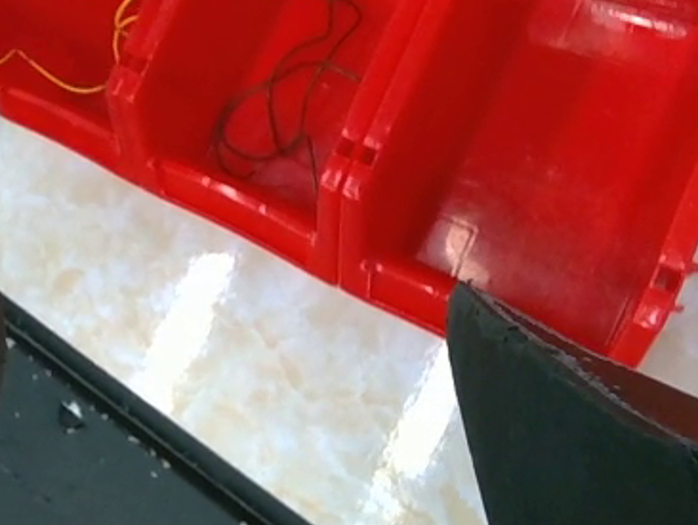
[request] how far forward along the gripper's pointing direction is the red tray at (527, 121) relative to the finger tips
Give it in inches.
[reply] 6.6 inches
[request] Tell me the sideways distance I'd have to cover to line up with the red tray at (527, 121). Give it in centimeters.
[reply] Right by 13.4 centimeters
